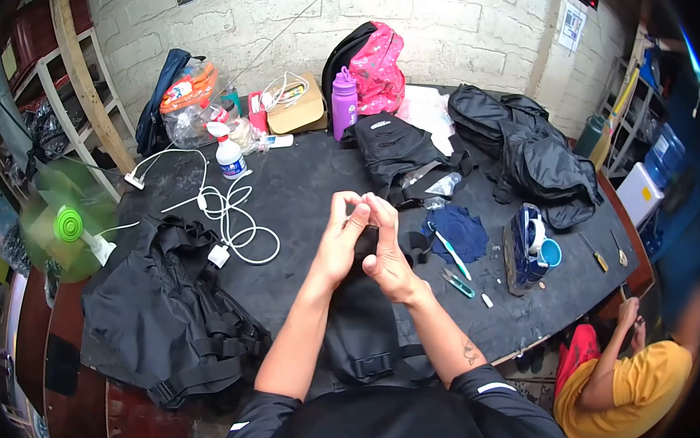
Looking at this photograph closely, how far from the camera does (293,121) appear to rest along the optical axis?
796 mm

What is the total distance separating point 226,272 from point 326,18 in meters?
1.063

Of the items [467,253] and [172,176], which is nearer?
[467,253]

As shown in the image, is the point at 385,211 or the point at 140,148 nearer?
the point at 385,211

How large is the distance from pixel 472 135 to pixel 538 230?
0.471 meters

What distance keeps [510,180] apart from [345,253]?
64.9cm

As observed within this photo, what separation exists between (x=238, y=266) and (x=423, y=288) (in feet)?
1.405

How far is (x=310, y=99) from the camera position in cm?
78.4

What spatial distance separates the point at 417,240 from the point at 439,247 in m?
0.065

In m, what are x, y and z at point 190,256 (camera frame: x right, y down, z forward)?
(-0.319, 0.078, 0.434)

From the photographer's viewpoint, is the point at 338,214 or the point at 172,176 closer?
the point at 338,214

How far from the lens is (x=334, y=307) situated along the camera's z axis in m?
0.393

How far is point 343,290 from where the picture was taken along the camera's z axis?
16.46 inches

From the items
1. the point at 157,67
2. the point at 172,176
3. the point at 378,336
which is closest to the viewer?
the point at 378,336

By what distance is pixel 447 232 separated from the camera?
61.7cm

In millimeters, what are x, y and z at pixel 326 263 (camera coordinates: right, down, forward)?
(-26, 49, 279)

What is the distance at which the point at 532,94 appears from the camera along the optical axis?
3.706 ft

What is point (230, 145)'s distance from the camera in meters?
0.659

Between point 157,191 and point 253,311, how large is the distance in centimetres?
57.3

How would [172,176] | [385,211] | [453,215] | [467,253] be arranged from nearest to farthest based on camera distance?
[385,211] → [467,253] → [453,215] → [172,176]

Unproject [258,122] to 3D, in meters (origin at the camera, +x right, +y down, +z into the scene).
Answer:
(-0.315, -0.334, 0.791)

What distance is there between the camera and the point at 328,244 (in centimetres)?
28.2

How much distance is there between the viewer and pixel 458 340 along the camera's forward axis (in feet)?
1.044
